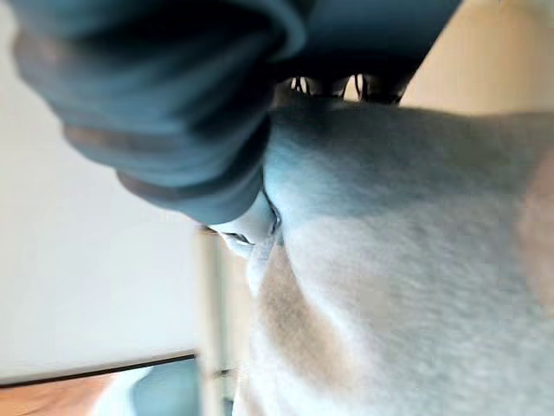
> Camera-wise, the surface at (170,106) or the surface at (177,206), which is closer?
surface at (170,106)
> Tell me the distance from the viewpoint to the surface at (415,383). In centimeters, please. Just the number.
8.2
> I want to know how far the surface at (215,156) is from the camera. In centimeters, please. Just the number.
6.5
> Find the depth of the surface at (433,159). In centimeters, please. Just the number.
8.7
